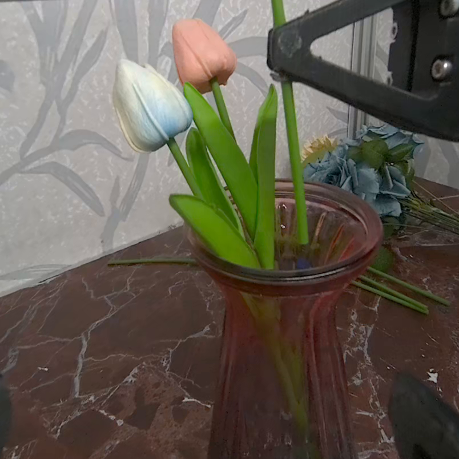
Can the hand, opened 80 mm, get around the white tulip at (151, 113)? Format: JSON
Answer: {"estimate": true}
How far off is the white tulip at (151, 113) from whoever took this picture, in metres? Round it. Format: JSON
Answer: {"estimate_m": 0.18}
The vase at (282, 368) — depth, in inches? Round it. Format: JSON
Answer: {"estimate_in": 8}
